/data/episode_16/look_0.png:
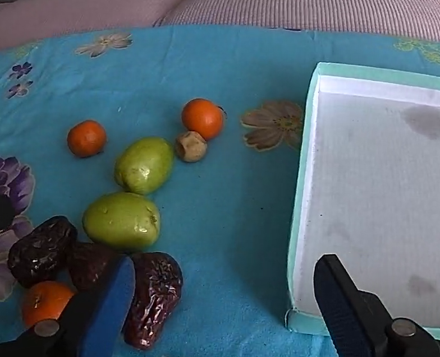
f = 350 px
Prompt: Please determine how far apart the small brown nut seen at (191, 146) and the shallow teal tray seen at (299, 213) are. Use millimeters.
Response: ~107 millimeters

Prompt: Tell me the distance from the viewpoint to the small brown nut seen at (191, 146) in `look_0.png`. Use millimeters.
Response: Roughly 259 millimeters from the viewpoint.

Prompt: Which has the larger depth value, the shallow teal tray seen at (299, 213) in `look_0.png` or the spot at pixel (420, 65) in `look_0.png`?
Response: I think the spot at pixel (420, 65) in `look_0.png`.

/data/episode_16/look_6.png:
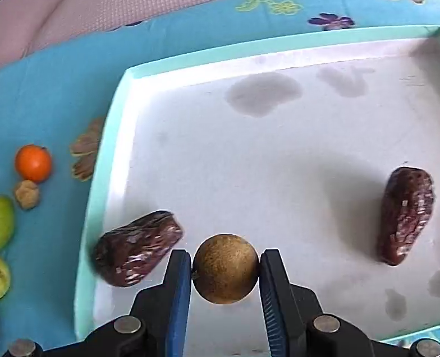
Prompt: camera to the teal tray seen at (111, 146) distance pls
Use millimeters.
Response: It's 243 millimeters away.

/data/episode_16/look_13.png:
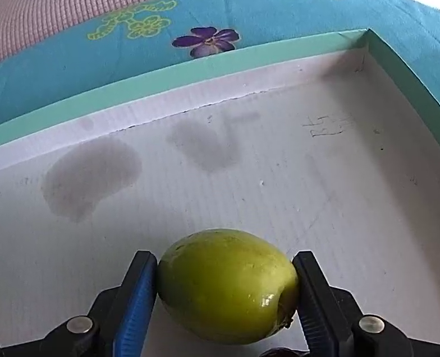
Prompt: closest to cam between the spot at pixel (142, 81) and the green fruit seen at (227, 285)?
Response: The green fruit seen at (227, 285) is the nearer one.

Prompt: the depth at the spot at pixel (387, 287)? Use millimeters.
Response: Looks like 124 millimeters.

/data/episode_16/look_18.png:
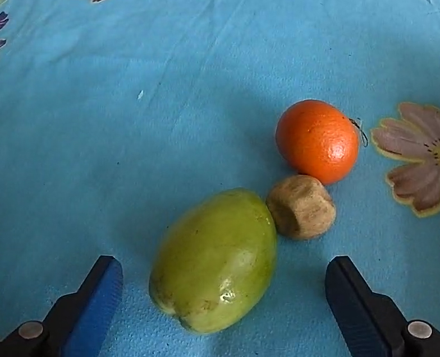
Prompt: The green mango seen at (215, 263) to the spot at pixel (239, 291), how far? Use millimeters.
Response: The distance is about 11 millimeters.

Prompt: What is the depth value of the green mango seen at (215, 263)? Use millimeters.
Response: It's 96 millimeters away.

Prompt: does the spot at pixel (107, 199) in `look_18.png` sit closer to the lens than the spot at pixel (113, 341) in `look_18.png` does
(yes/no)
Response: no

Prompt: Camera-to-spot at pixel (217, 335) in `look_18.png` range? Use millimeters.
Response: Looks like 111 millimeters.

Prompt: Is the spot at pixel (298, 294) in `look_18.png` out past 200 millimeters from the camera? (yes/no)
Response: no

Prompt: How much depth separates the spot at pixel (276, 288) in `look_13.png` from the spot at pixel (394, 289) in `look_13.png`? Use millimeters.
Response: That's about 25 millimeters.

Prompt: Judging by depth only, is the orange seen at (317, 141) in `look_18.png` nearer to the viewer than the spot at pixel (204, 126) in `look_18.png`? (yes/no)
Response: yes

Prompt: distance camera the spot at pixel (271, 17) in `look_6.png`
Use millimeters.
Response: It's 339 millimeters away.

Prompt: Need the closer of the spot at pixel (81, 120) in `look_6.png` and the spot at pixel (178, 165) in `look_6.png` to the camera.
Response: Looks like the spot at pixel (178, 165) in `look_6.png`.

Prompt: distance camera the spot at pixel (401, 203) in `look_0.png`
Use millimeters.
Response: I'd estimate 213 millimeters.

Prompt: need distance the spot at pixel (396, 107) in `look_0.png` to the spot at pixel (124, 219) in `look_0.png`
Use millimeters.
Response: Around 252 millimeters, point to point.

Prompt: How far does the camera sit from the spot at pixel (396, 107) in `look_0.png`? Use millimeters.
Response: The spot at pixel (396, 107) in `look_0.png` sits about 283 millimeters away.

